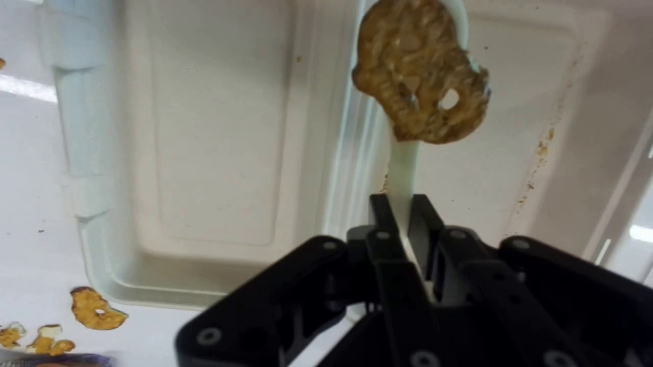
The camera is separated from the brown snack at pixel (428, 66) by 14 cm.
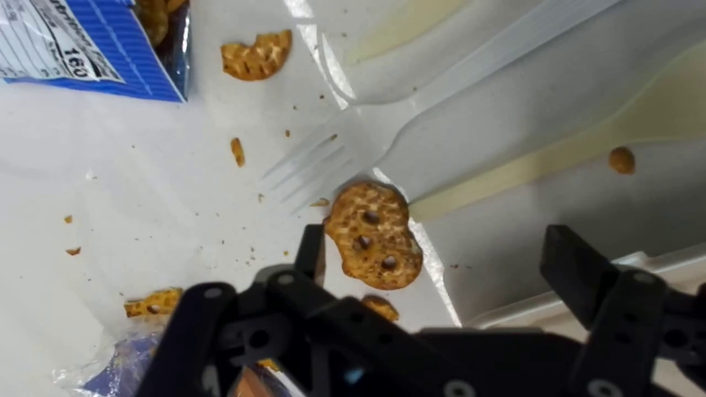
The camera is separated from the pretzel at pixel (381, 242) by 20 cm.
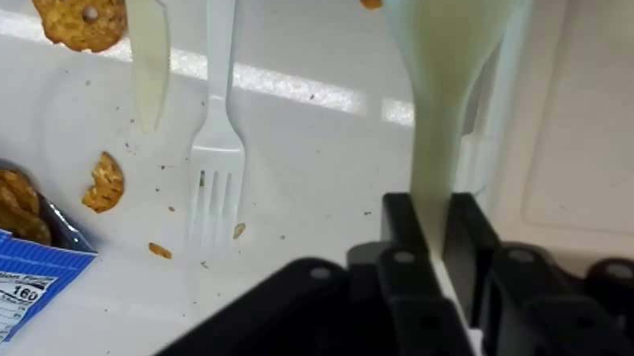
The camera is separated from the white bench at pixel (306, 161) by 29 cm.
